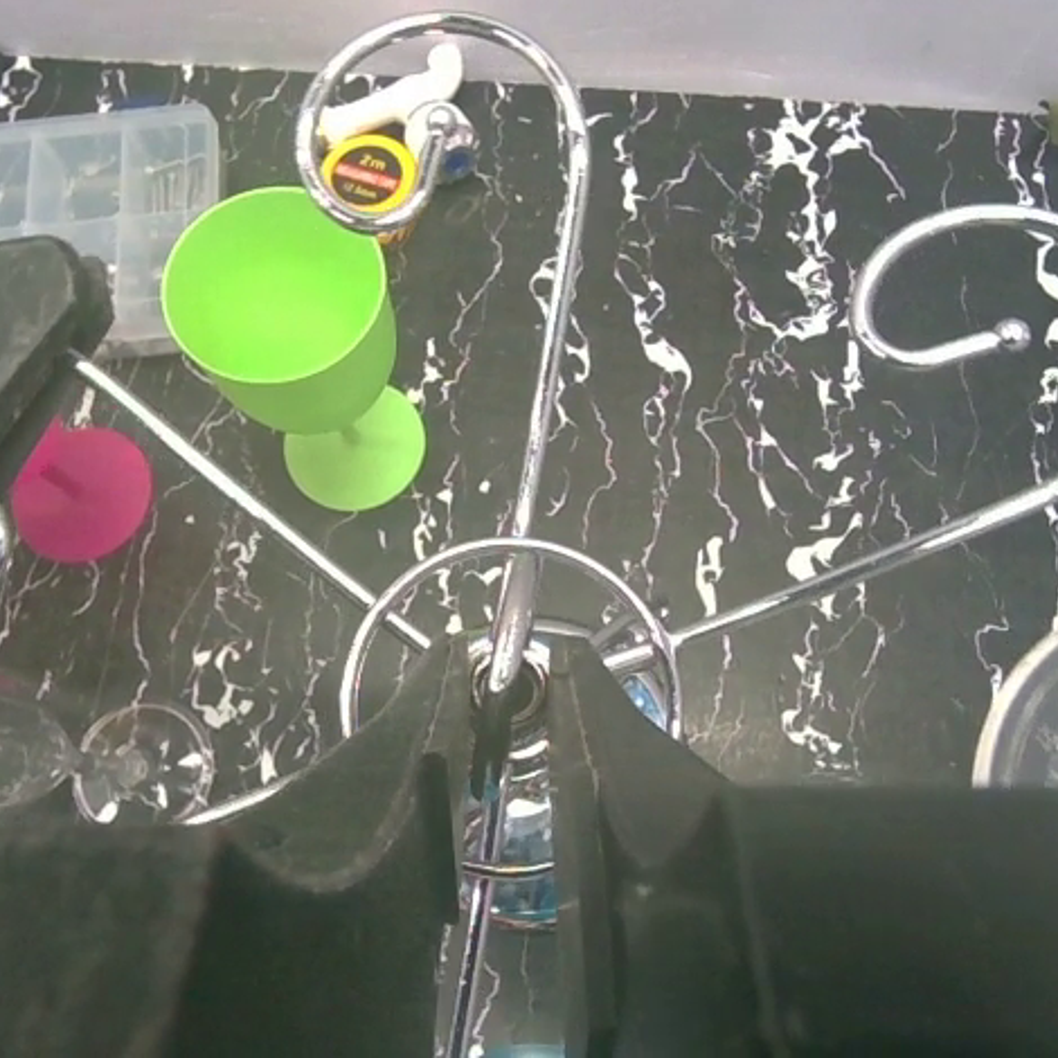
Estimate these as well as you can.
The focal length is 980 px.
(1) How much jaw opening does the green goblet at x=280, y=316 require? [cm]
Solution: about 7.4 centimetres
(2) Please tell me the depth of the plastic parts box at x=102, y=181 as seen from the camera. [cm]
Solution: about 52.8 centimetres
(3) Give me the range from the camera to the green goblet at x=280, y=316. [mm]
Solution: about 414 millimetres
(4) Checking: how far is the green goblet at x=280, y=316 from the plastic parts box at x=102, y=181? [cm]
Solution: about 19.6 centimetres
